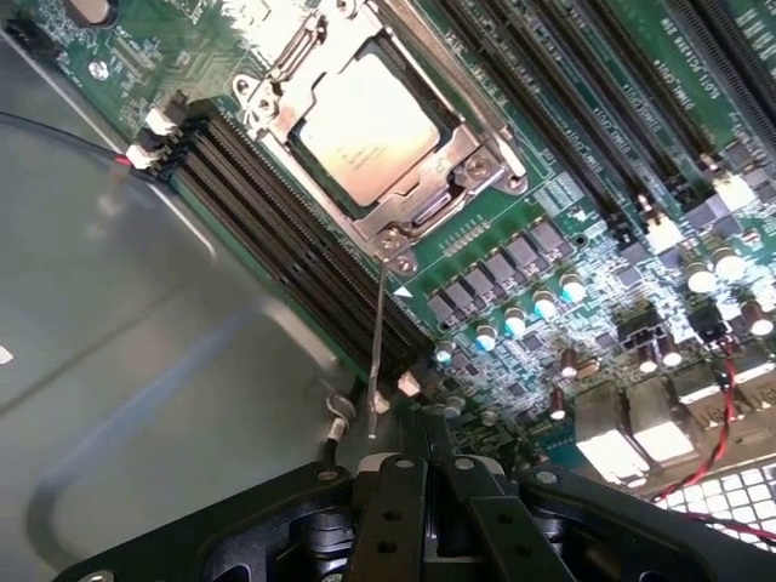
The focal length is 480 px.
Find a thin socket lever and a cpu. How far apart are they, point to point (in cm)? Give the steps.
Thin socket lever: at (377, 346), depth ≈ 21.8 cm
Cpu: at (366, 121), depth ≈ 17.0 cm
Gap across the image ≈ 8.5 cm
Depth gap = 21.8 − 17.0 = 4.8 cm
Total distance = √(gap across the image² + depth gap²) = √(8.5² + 4.8²) = 9.8 cm
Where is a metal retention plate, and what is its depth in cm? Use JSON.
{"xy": [273, 91], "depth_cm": 17.8}
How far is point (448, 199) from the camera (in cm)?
17.7
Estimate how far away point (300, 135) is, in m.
0.184
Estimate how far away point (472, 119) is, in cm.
16.4
